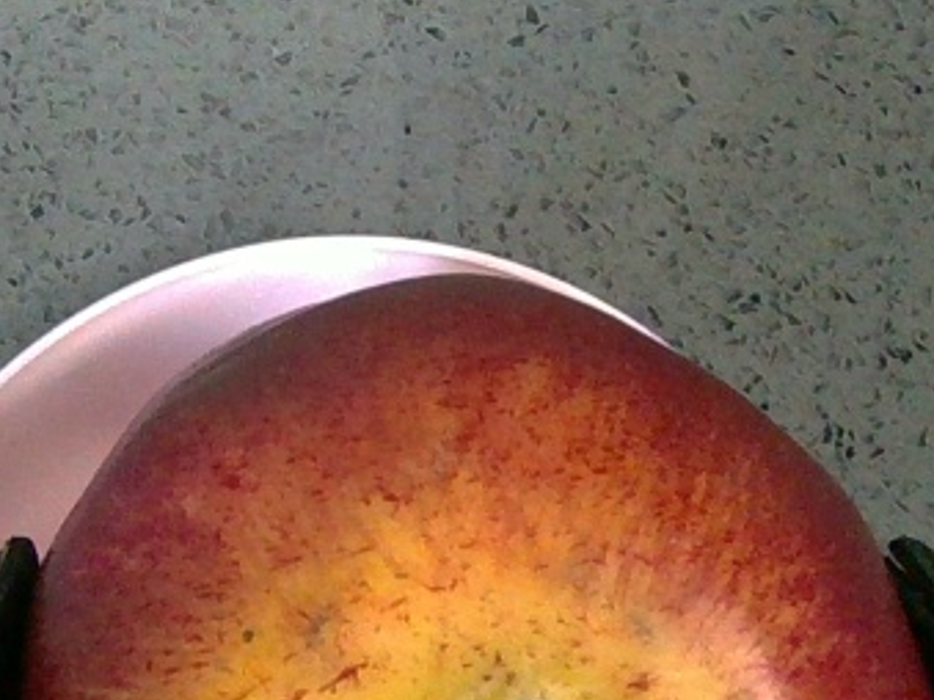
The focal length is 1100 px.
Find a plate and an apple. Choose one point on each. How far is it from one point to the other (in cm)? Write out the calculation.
Plate: at (23, 447), depth ~ 13.9 cm
Apple: at (469, 660), depth ~ 6.9 cm
Gap in the image plane ~ 4.9 cm
Depth gap = 13.9 - 6.9 = 7.0 cm
Total distance = sqrt(gap in the image plane**2 + depth gap**2) = sqrt(4.9**2 + 7.0**2) = 8.5 cm
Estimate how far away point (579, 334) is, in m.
0.082
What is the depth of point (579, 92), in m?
0.197
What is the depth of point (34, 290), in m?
0.190
